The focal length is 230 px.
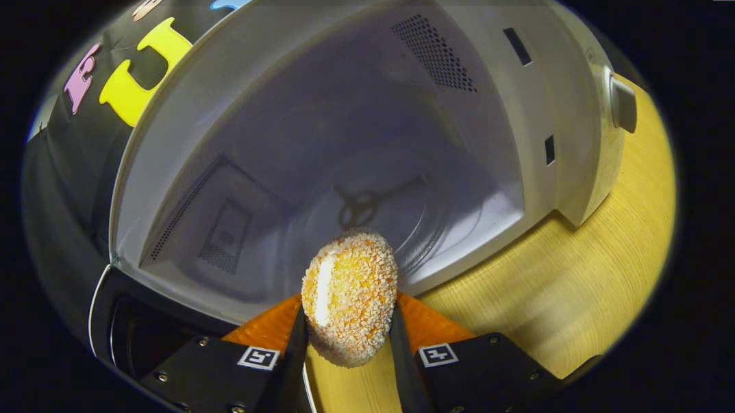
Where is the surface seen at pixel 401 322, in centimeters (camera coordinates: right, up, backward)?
(1.9, -6.8, -9.9)

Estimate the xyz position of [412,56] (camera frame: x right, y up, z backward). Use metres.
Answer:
(0.035, 0.118, -0.117)

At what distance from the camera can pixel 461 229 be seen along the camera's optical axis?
0.182m

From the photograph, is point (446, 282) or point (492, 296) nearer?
point (492, 296)

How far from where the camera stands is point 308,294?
0.115 m

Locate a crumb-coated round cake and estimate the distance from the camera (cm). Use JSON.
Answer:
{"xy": [351, 294], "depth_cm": 10.9}

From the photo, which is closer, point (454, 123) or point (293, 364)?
point (293, 364)

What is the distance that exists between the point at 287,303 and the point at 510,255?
18.6 cm

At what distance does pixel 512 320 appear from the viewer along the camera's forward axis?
0.126m

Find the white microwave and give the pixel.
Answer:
(564, 109)

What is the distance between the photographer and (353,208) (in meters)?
0.280

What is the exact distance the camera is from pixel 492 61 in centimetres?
6.5

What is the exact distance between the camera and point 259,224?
1.042 ft

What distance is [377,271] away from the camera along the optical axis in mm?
118

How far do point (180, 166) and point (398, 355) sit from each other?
135 mm

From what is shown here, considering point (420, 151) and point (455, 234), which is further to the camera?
point (420, 151)

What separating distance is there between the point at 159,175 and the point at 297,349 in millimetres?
110

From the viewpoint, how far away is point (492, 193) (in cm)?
17.4

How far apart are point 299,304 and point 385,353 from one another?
0.375ft
